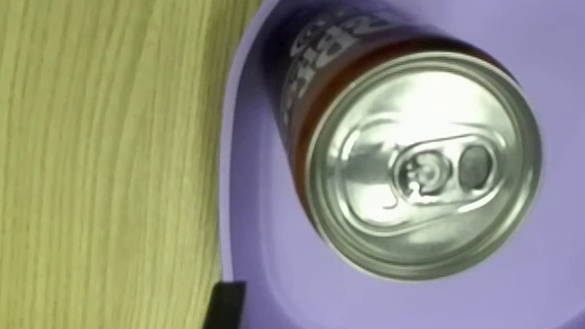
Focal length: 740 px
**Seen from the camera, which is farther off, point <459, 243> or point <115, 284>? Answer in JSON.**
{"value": "point <115, 284>"}

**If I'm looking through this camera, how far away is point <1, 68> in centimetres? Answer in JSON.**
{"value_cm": 25.3}

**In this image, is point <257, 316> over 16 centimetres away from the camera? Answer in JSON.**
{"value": true}

